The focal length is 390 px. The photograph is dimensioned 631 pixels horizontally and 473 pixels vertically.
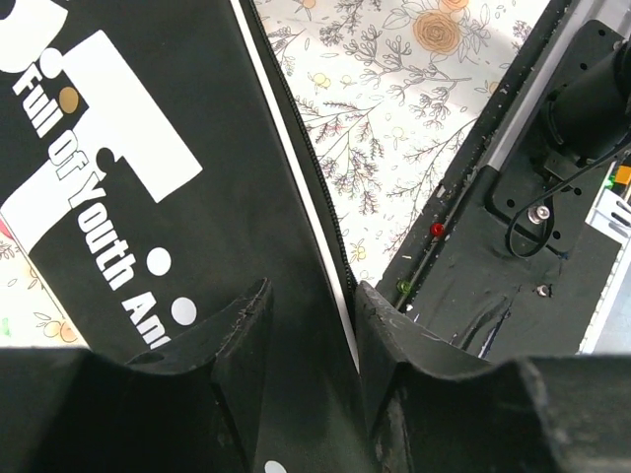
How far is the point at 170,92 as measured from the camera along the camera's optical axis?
0.578 feet

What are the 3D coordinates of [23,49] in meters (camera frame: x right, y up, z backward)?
(-0.150, 0.097, -0.194)

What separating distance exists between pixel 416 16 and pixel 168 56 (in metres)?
0.219

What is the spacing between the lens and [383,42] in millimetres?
296

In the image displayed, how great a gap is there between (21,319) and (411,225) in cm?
24.9

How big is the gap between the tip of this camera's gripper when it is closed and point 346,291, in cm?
2.0

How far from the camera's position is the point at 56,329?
0.223 metres

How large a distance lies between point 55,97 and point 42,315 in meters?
0.125

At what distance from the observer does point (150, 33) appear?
0.582 feet

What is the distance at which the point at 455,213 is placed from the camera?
285 millimetres

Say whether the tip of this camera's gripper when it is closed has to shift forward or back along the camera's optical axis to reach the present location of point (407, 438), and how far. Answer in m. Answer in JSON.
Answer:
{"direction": "back", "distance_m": 0.086}

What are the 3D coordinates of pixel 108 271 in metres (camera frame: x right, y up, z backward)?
(-0.103, -0.016, -0.189)

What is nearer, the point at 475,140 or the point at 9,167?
the point at 9,167

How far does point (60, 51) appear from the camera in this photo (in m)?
0.190

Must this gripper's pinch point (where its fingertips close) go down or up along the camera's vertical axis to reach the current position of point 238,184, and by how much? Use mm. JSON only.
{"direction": "up", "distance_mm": 44}

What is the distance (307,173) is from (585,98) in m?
0.217

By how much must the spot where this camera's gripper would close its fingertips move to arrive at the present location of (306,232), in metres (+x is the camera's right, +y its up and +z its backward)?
(-0.003, 0.023, -0.015)

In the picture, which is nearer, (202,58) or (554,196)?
(202,58)

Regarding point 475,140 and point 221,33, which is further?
point 475,140

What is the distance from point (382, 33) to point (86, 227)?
251 millimetres

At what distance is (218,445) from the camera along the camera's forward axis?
0.072m

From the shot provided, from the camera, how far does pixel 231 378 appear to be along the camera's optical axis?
0.262 ft

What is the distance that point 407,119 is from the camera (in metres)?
0.285

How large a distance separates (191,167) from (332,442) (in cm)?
14.0

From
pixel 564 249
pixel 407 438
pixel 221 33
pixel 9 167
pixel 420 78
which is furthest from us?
pixel 420 78

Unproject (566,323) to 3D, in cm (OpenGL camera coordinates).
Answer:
(17.4, -5.8, -26.6)

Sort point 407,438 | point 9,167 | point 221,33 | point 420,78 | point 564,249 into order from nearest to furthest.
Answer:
1. point 407,438
2. point 221,33
3. point 9,167
4. point 564,249
5. point 420,78
